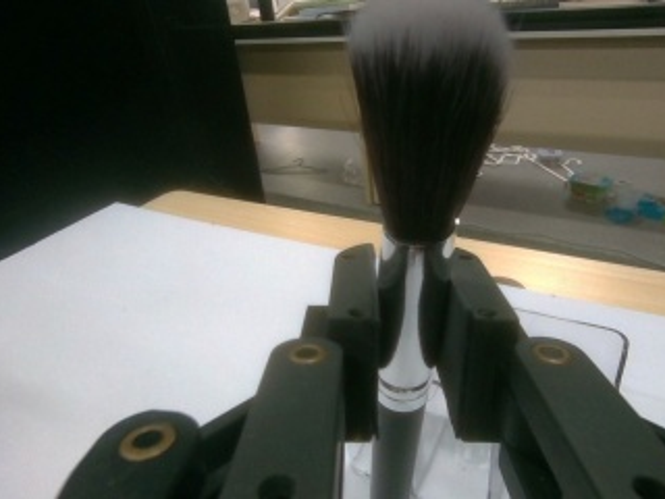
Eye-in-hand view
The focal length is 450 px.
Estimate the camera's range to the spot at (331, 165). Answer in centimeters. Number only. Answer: 239.4
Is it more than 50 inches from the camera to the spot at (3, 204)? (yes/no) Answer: No
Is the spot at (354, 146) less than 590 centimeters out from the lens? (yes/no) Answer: Yes
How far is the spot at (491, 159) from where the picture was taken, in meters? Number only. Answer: 2.221
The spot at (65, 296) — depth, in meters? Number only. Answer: 0.475
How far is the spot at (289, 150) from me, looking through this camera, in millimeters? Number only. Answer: 2651
